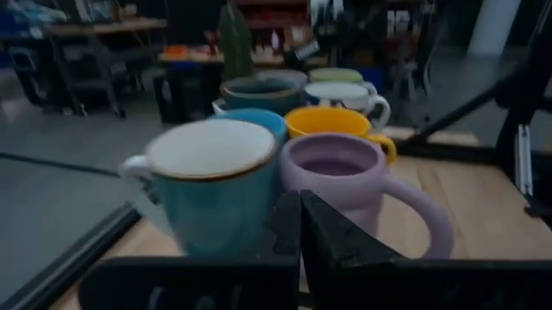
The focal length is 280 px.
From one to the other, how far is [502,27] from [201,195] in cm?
557.6

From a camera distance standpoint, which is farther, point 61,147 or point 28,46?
point 28,46

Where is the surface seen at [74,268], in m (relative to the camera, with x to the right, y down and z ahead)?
(-0.301, 0.163, 0.409)

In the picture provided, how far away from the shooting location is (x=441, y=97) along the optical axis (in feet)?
9.88

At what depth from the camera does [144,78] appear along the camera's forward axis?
4.23m

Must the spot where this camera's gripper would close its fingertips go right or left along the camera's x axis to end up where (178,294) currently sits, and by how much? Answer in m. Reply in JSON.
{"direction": "left", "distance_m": 0.023}

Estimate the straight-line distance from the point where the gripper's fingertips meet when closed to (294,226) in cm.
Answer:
3.5

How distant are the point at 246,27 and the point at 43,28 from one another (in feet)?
13.27

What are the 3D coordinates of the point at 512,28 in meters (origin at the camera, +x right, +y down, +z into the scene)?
(3.698, -2.038, 4.358)

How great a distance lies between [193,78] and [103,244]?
2.80 m

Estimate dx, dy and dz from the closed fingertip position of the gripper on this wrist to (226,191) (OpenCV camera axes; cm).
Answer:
(-4.2, 0.2, 6.4)

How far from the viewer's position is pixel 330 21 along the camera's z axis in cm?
54.9

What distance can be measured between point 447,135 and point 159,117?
353.8 centimetres

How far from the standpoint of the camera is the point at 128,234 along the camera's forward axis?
0.48 meters

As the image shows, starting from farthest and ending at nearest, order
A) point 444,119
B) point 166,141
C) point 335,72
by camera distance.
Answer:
point 444,119
point 335,72
point 166,141

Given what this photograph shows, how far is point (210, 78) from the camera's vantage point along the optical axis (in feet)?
9.88

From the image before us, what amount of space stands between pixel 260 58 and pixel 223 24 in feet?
8.43

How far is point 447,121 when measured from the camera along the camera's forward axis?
25.99 inches

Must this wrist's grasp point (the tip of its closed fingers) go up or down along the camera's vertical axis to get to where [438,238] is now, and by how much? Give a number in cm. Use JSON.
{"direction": "down", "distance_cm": 3.5}

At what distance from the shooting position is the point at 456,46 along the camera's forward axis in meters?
4.46

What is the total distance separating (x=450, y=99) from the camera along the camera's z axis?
2951mm

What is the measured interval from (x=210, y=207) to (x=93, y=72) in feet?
14.19

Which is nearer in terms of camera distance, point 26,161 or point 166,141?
point 166,141

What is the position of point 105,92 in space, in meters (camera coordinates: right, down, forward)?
(-2.389, -0.908, 3.840)

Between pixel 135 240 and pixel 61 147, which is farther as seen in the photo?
pixel 61 147

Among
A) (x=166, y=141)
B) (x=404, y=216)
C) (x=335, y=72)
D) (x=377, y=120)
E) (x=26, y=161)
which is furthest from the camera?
(x=26, y=161)

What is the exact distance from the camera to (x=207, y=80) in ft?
9.79
